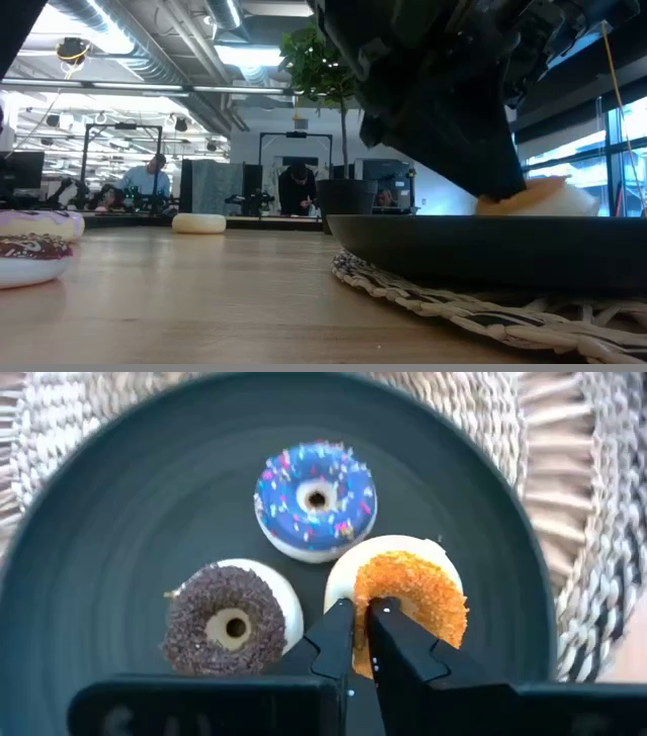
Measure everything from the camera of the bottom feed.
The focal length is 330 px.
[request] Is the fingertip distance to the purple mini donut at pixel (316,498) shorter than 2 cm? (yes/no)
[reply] No.
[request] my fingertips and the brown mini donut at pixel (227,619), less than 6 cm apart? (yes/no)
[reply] Yes.
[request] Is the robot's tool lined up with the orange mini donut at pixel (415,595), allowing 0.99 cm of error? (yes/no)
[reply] No.
